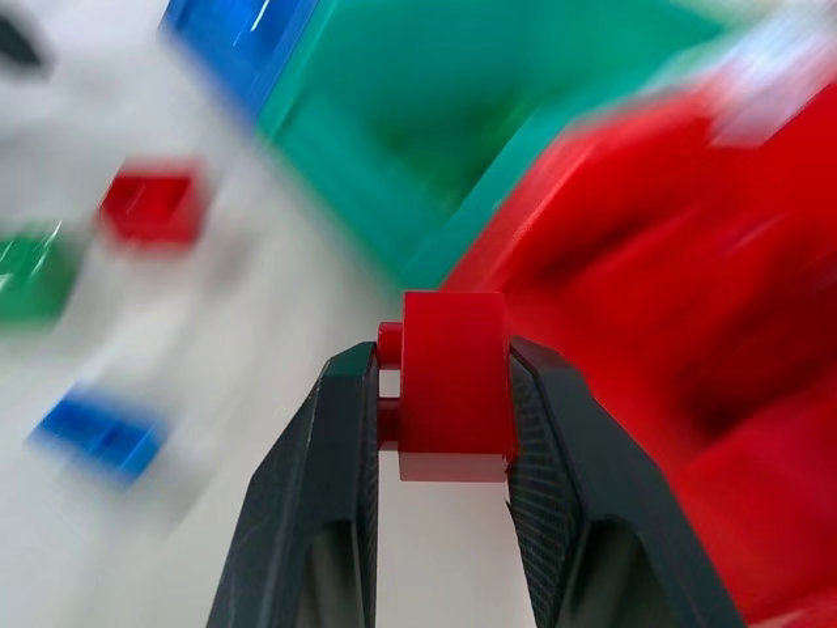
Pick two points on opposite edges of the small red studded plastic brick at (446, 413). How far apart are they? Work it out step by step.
Real size ≈ 3.4 cm
Endpoints: (443, 291), (448, 481)
Size in the image = √((448 - 443)² + (481 - 291)²) = 190 px
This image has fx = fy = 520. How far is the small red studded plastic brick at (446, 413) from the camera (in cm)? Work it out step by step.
Depth = focal length · real size / size in the image = 520 · 3.4 / 190 = 9.3 cm
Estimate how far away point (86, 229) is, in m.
0.222
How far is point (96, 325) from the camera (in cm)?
19.4
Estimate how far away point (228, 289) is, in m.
0.213
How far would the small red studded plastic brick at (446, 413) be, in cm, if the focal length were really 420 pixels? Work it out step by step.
Depth = focal length · real size / size in the image = 420 · 3.4 / 190 = 7.5 cm
